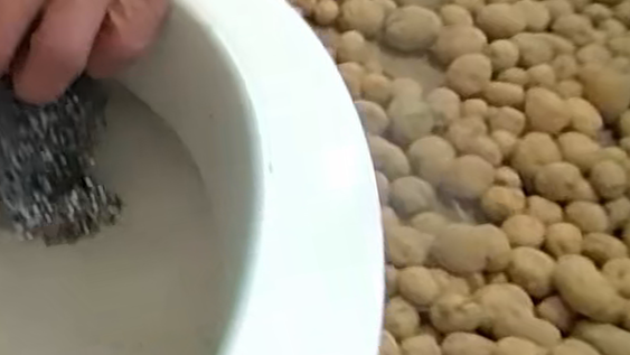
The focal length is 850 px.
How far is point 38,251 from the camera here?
0.33 metres

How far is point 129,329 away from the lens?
0.30 metres

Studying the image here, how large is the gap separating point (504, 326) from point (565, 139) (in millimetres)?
255

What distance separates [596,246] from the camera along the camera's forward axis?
0.76m

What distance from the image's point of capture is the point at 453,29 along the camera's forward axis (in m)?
0.94

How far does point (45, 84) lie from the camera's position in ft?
0.89

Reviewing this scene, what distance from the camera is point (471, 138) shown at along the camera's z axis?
85.5 cm

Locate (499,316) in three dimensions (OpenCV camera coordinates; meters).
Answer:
(0.133, 0.105, 0.671)

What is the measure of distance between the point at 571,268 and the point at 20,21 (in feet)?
1.83

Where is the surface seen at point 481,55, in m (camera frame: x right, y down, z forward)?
(0.157, -0.118, 0.902)

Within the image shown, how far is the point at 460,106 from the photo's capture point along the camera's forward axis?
885 mm

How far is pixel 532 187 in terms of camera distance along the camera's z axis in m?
0.82

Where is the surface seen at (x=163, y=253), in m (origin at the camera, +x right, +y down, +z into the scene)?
(-0.055, 0.028, 0.305)

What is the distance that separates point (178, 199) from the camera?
1.010 ft

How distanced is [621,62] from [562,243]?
0.26 metres
